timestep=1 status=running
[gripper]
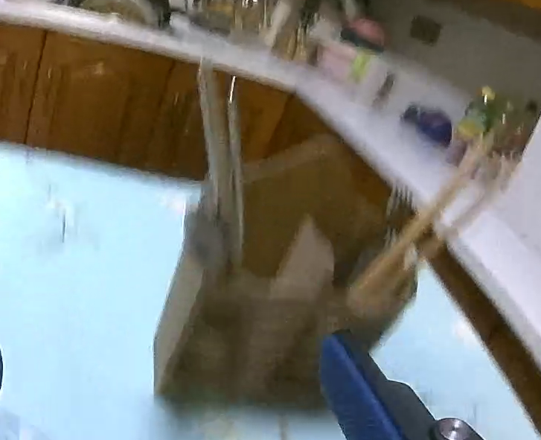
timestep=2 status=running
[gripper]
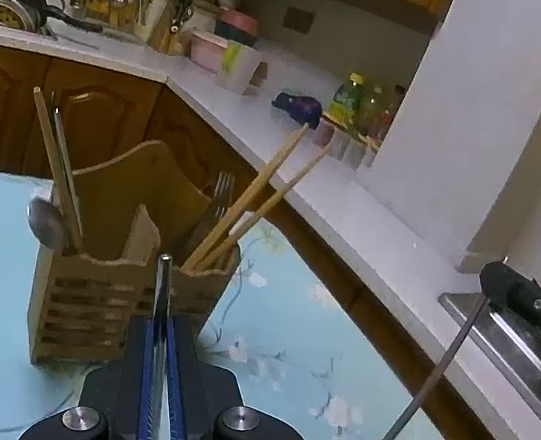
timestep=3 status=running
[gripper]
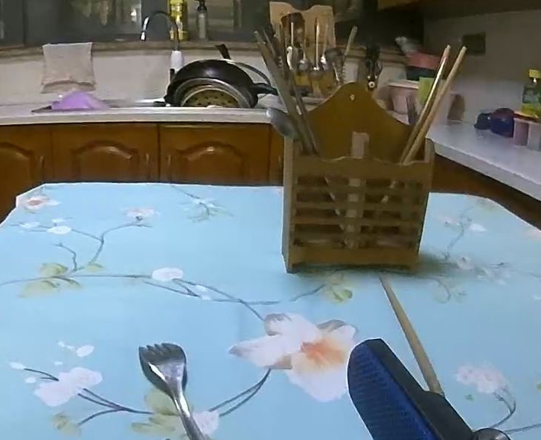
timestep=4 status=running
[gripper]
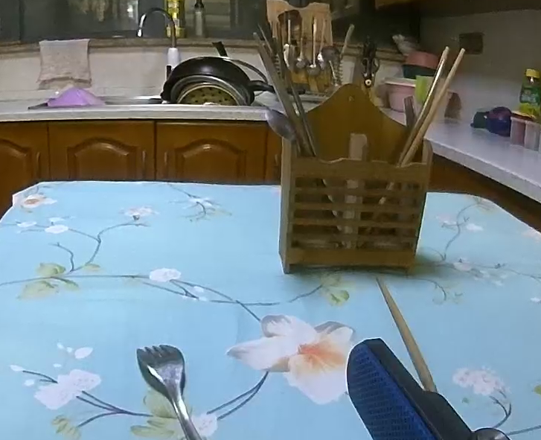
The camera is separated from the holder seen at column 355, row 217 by 42.9 cm.
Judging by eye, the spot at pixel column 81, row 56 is 171.6 cm from the camera.
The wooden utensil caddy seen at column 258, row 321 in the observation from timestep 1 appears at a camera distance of 28.4 cm.
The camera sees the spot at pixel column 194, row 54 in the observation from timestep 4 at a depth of 174.4 cm.
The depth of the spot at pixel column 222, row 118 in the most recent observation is 133.6 cm.
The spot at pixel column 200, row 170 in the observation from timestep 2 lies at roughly 124.9 cm from the camera.
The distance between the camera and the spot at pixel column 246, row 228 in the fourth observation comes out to 51.9 cm.
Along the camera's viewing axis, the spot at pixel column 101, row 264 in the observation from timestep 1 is 41.4 cm out.
